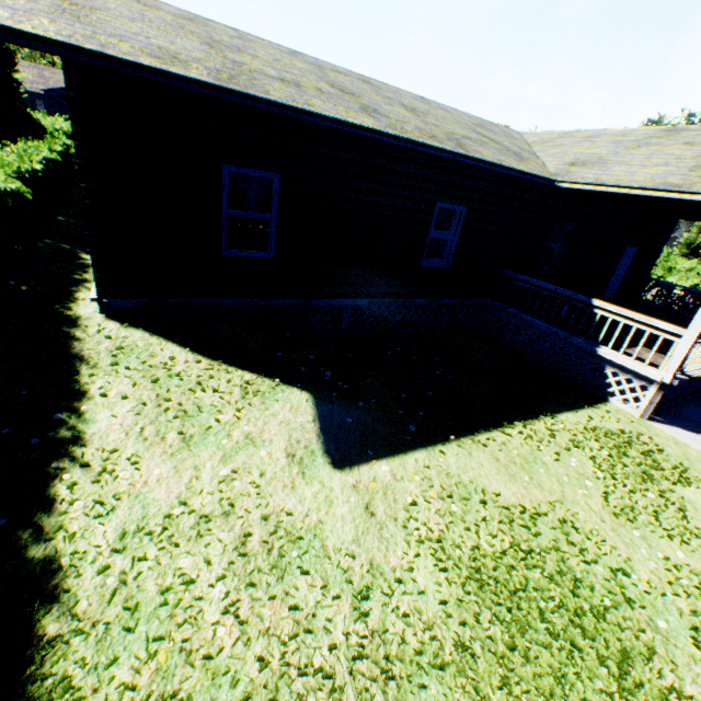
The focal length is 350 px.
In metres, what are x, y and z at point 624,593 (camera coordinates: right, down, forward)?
(3.02, 2.67, 3.86)

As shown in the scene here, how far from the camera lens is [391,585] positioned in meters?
3.53

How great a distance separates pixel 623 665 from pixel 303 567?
3.08 meters

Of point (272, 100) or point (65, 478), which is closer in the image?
point (65, 478)

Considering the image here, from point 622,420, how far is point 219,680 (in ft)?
28.0

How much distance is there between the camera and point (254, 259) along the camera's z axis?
23.4 ft

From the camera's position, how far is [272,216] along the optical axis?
22.7 feet

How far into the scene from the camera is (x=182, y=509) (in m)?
3.84

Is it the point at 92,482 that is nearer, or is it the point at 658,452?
the point at 92,482

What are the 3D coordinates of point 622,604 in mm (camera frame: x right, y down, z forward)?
(2965, 2762, 3818)

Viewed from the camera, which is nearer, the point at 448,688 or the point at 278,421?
the point at 448,688

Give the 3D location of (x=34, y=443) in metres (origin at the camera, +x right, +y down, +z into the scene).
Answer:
(-3.71, 1.09, 4.12)

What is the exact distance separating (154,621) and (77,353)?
4.29 m

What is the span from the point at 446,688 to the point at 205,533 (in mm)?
2571

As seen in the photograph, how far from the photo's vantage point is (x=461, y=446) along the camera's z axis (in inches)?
226

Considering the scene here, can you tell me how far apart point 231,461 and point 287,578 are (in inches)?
63.4

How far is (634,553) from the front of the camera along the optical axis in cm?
445

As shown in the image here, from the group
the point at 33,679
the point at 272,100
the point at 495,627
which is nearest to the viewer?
the point at 33,679

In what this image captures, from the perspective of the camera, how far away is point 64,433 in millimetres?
4316

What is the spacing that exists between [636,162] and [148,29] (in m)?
10.5

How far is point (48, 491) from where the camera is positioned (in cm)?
370

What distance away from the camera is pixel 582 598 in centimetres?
374

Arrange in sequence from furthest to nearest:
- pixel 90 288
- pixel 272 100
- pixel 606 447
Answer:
pixel 90 288
pixel 606 447
pixel 272 100
